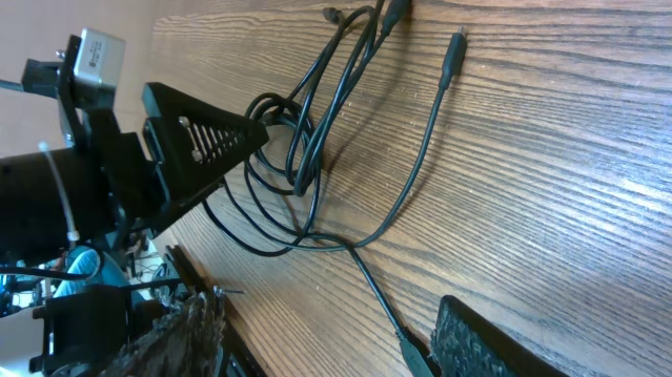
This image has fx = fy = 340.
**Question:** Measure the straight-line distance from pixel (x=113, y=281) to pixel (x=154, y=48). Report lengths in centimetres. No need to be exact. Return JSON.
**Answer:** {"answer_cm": 57}

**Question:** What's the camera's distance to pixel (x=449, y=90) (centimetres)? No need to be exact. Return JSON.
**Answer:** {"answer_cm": 23}

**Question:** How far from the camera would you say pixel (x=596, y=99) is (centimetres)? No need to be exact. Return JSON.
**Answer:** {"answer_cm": 17}

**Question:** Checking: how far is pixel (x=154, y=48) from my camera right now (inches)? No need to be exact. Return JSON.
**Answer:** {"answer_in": 30}

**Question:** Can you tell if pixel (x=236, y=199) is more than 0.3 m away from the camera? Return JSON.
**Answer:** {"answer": true}

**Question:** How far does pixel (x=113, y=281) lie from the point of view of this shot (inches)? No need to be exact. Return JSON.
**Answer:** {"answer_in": 16}

